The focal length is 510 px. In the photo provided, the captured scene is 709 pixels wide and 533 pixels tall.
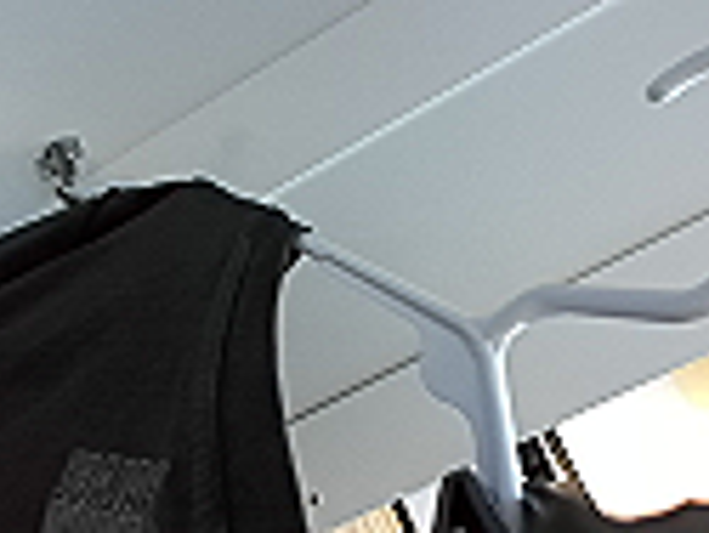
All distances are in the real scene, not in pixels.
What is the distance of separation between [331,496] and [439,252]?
0.730 feet

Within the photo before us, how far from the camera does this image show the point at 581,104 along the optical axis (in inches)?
15.21

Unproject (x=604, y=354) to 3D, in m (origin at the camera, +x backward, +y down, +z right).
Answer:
(-0.380, 0.068, 0.194)

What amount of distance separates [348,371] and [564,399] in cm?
17.4

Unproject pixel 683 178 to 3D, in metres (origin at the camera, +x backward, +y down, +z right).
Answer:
(-0.371, -0.067, 0.250)

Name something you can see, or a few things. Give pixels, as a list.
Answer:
- hanger (490, 354)

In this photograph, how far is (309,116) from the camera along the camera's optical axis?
431 millimetres

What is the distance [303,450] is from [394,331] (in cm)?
12.7

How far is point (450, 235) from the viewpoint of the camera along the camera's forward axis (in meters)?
0.408

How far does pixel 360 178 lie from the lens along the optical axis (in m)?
0.423

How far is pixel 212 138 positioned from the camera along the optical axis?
447mm

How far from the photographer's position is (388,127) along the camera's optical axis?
1.377 feet

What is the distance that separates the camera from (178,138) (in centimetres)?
45.3

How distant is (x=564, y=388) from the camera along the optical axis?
38.5 centimetres

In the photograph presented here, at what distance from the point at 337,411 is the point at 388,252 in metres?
0.139
